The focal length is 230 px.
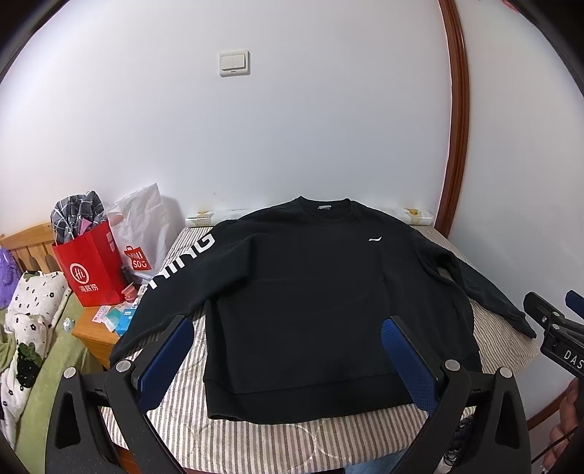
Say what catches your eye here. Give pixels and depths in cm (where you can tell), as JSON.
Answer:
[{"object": "white plastic bag", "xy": [146, 233], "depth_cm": 59.4}, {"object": "black sweatshirt", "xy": [302, 291], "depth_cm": 44.1}, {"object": "striped table cover", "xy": [255, 431], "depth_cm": 21.5}, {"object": "red paper bag", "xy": [91, 262]}, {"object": "wooden nightstand", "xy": [94, 335]}]

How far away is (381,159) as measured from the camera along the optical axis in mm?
644

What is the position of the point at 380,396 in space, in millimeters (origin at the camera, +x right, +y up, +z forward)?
(131, -204, 249)

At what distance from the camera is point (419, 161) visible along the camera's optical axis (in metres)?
0.65

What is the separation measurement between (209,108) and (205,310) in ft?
1.83

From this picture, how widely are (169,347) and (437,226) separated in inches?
37.11

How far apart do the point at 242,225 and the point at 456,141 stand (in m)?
0.80

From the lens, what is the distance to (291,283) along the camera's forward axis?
462 millimetres

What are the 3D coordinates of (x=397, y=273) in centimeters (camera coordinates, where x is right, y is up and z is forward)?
(25.0, -5.0, 46.7)

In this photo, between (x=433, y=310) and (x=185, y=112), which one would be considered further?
(x=185, y=112)

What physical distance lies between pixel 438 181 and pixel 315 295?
67.4 centimetres

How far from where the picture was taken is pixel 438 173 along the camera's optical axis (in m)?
0.67

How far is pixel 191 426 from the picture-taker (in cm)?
21.0

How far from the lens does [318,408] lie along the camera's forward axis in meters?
0.24

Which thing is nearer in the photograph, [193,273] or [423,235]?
[193,273]

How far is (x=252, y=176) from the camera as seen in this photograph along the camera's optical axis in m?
0.66

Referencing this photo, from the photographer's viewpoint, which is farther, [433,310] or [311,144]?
[311,144]

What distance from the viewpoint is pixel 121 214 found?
0.52m
